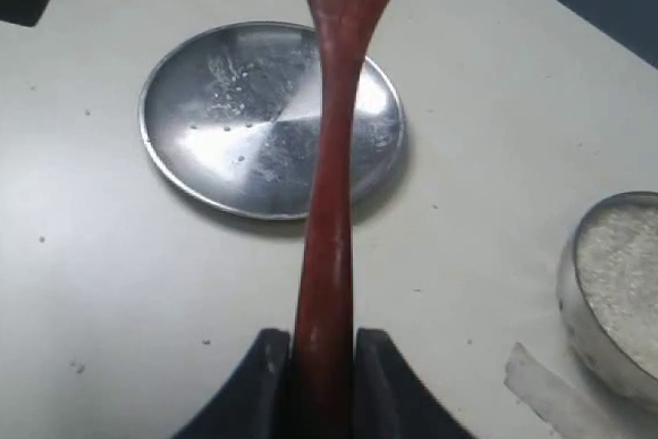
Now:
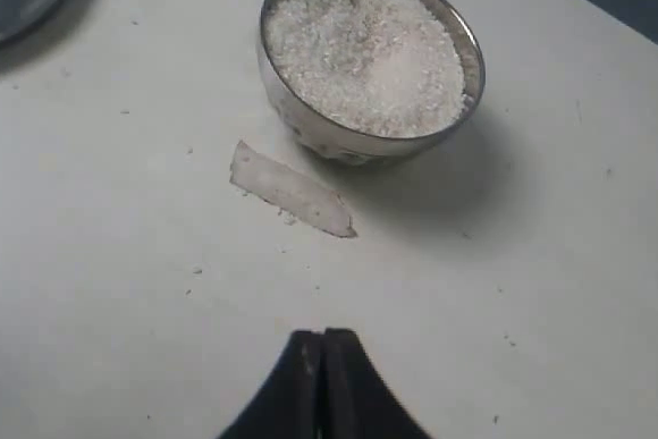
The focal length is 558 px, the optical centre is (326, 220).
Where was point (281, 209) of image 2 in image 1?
[554, 429]
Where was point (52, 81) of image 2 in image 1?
[361, 253]
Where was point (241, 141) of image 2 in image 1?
[518, 343]
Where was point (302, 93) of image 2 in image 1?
[607, 327]
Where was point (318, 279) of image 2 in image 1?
out of view
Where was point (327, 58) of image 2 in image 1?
[633, 291]
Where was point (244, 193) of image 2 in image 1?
[517, 400]
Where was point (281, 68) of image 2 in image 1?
[589, 296]
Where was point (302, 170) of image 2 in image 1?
[577, 390]
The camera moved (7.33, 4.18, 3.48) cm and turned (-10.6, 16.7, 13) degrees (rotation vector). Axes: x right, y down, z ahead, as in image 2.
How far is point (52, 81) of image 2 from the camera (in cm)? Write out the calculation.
In image 1: (361, 253)
Lens distortion: small
With the camera's turn undone = (361, 253) rotated by (10.6, -16.7, -13) degrees = (191, 159)
Shift in x = 191 − 52 = 139 px
Pixels from centre = 191 − 326 = -135 px
Depth = (focal length × move right − pixels from centre × move ahead) / shift = (558 × 7.33 − (-135) × 3.48) / 139 = (4090.14 − (-469.8)) / 139 = 4559.94 / 139 = 32.8 cm
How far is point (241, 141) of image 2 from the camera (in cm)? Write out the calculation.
In image 1: (518, 343)
Lens distortion: small
With the camera's turn undone = (518, 343) rotated by (10.6, -16.7, -13) degrees = (357, 209)
Shift in x = 357 − 241 = 116 px
Pixels from centre = 357 − 326 = 31 px
Depth = (focal length × move right − pixels from centre × move ahead) / shift = (558 × 7.33 − 31 × 3.48) / 116 = (4090.14 − 107.88) / 116 = 3982.26 / 116 = 34.3 cm
